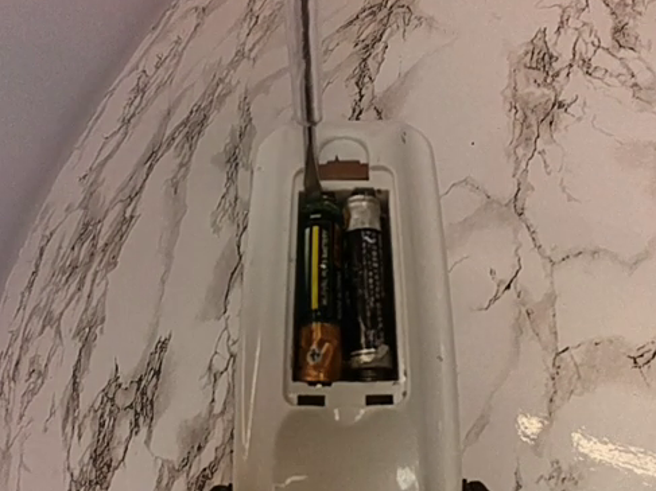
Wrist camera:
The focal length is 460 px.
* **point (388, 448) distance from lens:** 8.1 cm.
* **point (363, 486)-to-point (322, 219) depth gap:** 2.7 cm.
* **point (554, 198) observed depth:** 19.8 cm.
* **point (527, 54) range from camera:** 23.9 cm.
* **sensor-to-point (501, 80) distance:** 24.0 cm.
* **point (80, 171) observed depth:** 44.8 cm.
